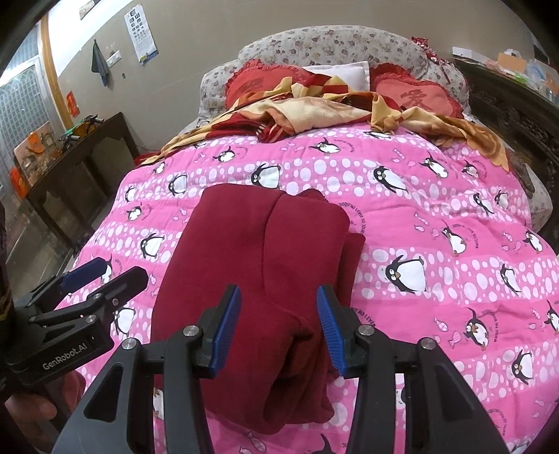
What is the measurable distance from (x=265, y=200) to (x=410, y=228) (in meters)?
0.179

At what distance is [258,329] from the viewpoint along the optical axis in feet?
0.446

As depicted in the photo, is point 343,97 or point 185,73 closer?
point 343,97

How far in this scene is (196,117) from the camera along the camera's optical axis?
1231mm

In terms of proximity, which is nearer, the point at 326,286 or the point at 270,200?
the point at 326,286

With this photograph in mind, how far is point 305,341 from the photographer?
0.131 metres

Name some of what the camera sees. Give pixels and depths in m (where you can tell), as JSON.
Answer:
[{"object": "rumpled gold-and-red blanket", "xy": [314, 112], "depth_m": 0.360}, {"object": "floral headboard", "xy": [335, 45]}]

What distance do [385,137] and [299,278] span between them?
30.6 cm

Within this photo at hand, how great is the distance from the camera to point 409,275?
0.204m

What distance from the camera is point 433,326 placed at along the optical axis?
0.549 feet

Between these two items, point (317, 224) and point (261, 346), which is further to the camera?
point (317, 224)

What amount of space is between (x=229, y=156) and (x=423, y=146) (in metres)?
0.359

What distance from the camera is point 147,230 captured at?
339mm

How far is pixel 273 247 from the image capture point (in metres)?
0.199

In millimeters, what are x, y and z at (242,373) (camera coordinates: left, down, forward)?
(24, 89, 116)

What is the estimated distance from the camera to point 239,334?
137 millimetres

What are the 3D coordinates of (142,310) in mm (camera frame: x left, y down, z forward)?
(191, 105, 240)

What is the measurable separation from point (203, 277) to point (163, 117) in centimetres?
159.6
